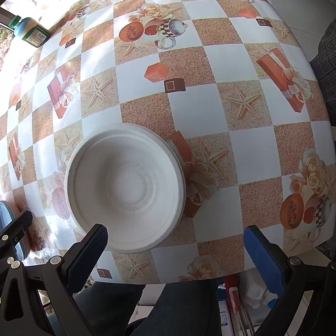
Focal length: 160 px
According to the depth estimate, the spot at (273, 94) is sixteen centimetres from the camera.
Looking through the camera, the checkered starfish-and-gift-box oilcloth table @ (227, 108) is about seventeen centimetres away.
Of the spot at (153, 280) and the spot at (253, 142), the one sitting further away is the spot at (153, 280).
